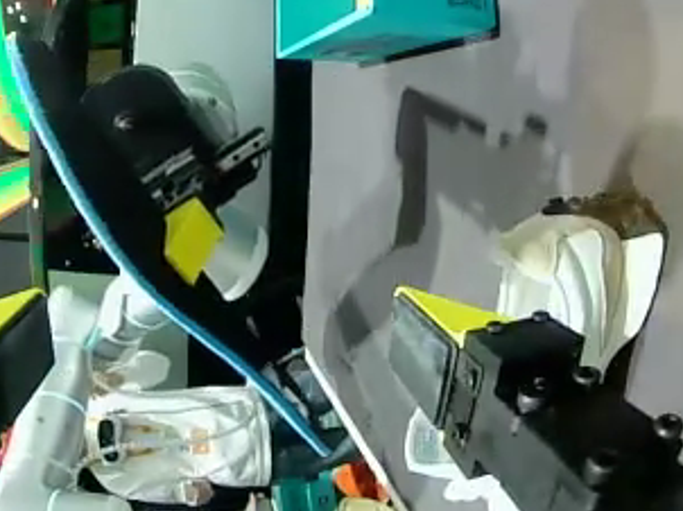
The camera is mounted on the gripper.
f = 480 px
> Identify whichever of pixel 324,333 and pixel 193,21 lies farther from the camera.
Pixel 193,21.
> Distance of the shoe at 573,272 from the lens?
0.26 m.
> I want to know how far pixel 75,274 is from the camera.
2.56 m.
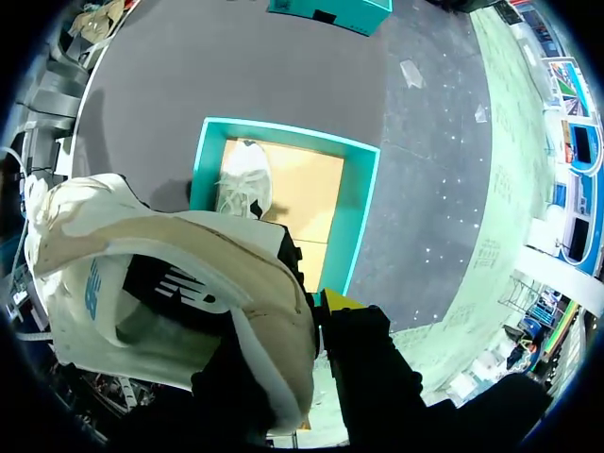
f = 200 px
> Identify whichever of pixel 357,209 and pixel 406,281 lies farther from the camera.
Pixel 406,281.
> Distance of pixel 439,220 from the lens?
1.43 m.
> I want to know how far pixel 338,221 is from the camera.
0.44 m.
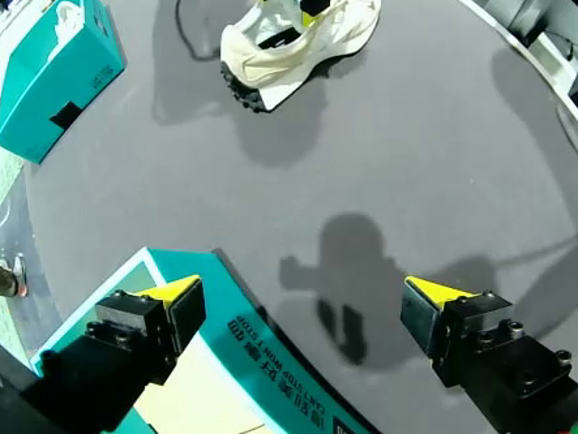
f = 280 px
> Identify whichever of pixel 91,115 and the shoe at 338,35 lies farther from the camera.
Pixel 91,115.
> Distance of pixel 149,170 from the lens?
0.36 m.
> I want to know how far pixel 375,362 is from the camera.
0.29 m.
